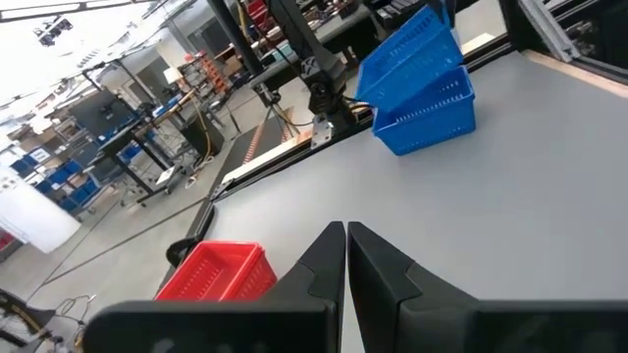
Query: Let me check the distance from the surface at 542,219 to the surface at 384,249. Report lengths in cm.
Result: 30.9cm
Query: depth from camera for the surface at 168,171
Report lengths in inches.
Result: 168.3in
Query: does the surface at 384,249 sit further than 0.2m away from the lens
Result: no
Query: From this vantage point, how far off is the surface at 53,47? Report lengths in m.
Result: 3.895m
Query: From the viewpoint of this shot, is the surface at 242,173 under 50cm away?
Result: no
